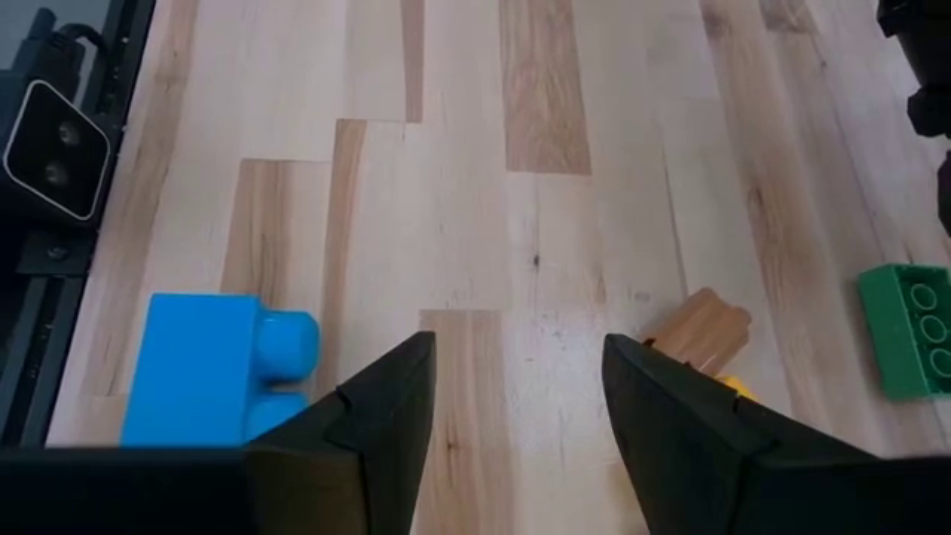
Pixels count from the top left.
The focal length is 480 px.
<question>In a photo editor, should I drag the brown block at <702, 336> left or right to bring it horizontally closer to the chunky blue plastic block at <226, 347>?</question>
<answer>left</answer>
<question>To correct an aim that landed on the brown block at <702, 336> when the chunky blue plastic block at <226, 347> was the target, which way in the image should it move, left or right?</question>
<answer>left</answer>
